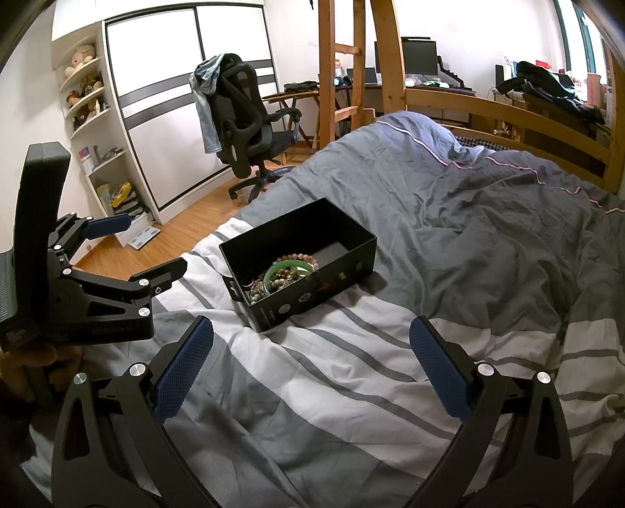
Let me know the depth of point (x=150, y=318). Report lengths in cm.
about 11.1cm
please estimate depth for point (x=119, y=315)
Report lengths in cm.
about 9.8cm
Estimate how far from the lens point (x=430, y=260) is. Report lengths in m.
about 0.301m
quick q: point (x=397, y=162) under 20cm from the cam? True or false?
false
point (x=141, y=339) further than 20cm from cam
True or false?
false
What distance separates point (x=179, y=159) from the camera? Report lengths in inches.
about 68.7in
